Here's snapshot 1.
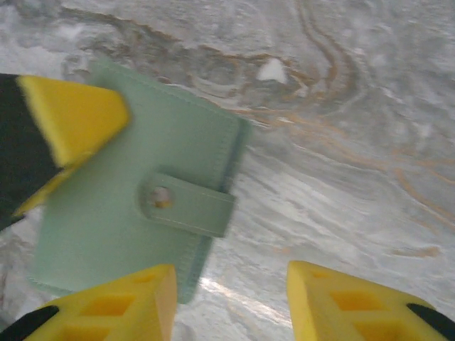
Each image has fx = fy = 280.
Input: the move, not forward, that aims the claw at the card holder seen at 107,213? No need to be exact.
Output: left 2 in; up 0 in
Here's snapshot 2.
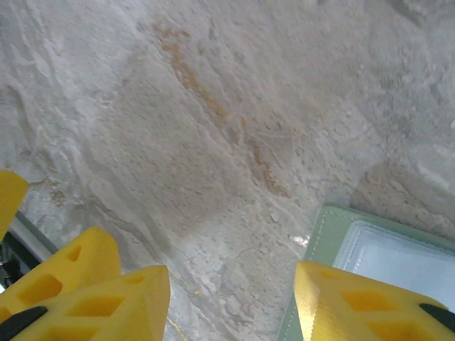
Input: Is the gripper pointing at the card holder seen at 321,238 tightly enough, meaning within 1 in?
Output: nope
